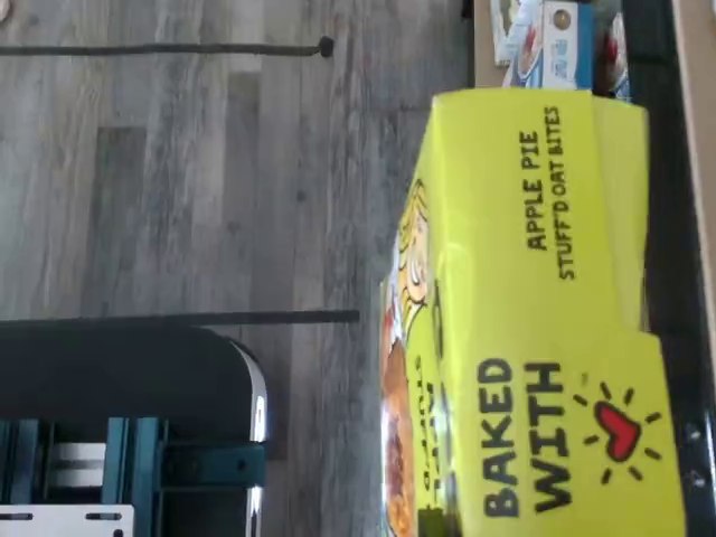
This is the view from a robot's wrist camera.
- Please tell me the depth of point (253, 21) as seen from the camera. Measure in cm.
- ~117.2cm
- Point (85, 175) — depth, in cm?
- ~109.7cm
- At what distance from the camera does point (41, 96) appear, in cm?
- ~113.8cm
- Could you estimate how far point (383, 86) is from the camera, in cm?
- ~113.2cm
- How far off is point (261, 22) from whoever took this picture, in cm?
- ~117.0cm
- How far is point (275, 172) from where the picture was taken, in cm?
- ~109.2cm
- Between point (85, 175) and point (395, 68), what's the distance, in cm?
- ~53.8cm
